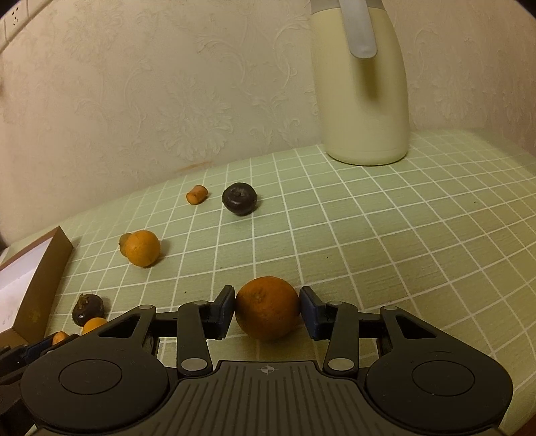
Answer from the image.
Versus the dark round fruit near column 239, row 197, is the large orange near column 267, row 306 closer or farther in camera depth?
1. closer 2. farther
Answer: 1
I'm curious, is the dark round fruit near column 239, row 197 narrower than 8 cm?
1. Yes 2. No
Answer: 1
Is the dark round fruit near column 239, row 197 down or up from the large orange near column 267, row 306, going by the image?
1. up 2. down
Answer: 1
